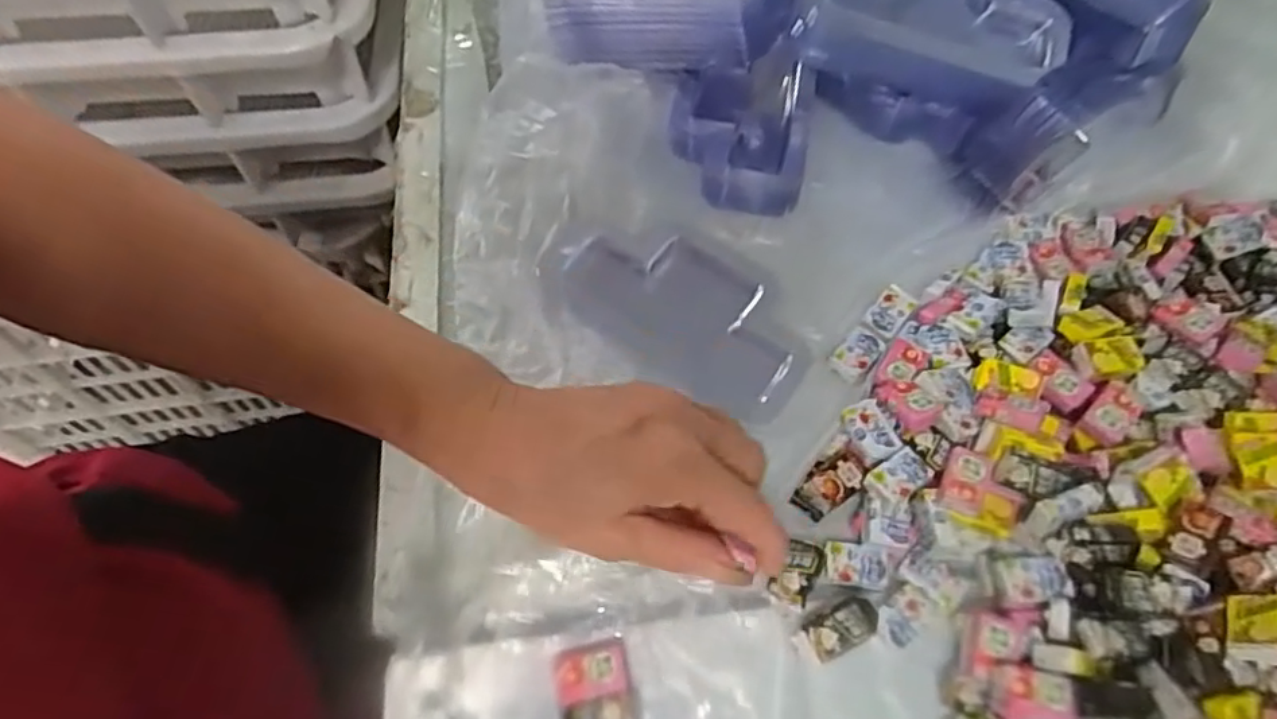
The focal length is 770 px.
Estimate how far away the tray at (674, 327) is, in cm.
38.6
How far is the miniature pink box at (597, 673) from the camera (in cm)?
29.9
